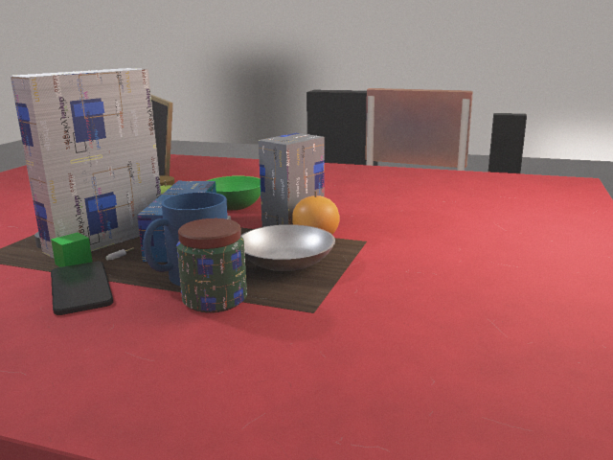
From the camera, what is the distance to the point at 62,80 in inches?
32.01

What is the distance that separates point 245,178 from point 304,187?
247 mm

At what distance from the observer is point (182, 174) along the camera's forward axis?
54.92 inches

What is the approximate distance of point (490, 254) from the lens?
0.869 metres

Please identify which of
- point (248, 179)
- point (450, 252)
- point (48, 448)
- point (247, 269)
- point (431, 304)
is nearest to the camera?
point (48, 448)

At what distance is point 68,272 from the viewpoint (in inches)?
31.71

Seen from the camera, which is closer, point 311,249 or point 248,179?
point 311,249

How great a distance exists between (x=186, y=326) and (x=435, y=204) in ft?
2.056

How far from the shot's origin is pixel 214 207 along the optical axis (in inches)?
29.43

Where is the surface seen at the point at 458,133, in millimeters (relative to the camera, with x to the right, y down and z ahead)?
(594, -377, 2207)

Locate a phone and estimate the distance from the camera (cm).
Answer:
[79,287], 75.6 cm

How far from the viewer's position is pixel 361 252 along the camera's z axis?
885 millimetres

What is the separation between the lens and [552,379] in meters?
0.558

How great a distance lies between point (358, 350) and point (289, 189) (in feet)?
1.262

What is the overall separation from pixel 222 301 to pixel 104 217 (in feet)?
1.082

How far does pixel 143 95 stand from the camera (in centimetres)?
91.8

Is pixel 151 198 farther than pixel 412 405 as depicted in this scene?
Yes

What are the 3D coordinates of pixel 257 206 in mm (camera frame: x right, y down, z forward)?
(-99, -47, 1130)

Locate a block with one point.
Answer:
(71, 249)
